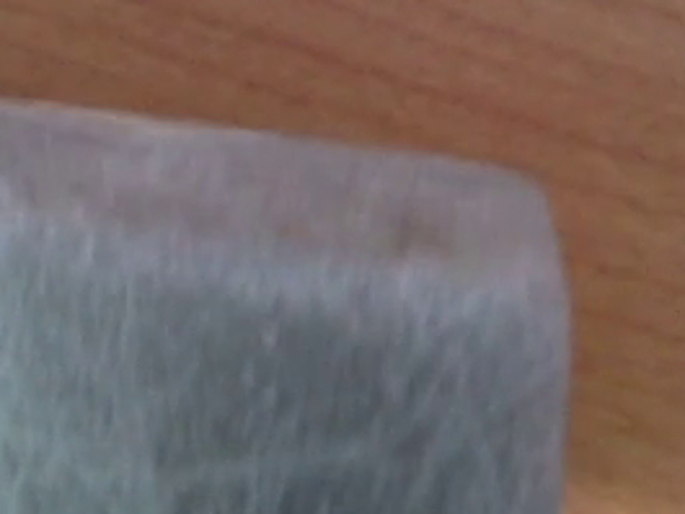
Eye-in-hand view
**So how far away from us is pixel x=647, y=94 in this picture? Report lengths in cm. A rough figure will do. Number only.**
13

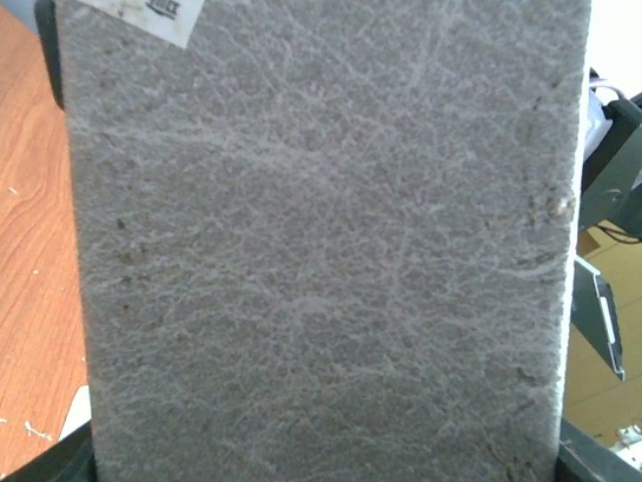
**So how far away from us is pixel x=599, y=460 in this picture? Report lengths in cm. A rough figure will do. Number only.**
6

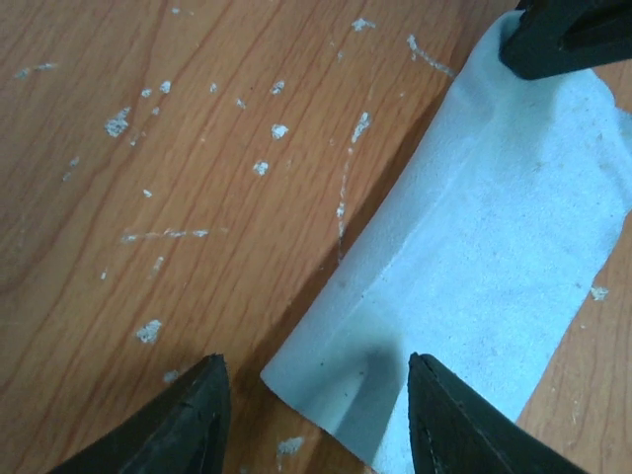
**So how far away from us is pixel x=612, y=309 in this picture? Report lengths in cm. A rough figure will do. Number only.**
12

